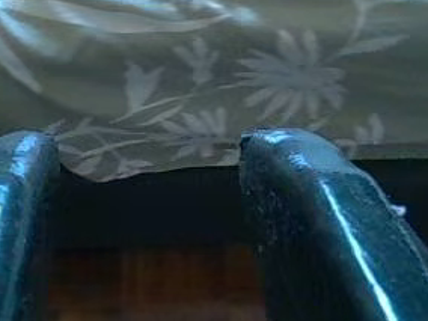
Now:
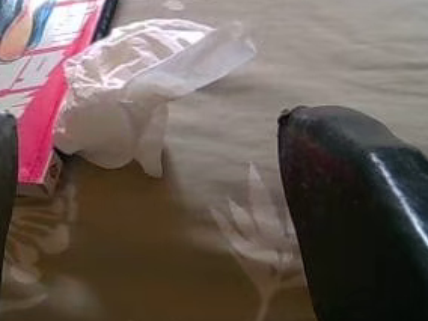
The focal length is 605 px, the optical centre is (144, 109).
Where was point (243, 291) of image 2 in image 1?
[349, 7]
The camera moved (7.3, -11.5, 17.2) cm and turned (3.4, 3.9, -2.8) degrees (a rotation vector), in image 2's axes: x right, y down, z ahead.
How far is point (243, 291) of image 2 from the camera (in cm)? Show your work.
Same point in image 1: (349, 7)
Lens distortion: small
Without the rotation = (349, 7) rotated by (-3.4, -3.9, 2.8) degrees = (306, 54)
Disparity in y = 54 - 291 = -237 px
Pixels from centre = 54 - 109 = -55 px
Depth = (focal length × move down - pixels from centre × move ahead) / disparity = (605 × (-11.5) - (-55) × 17.2) / (-237) = (-6957.5 - (-946)) / (-237) = -6011.5 / (-237) = 25.4 cm
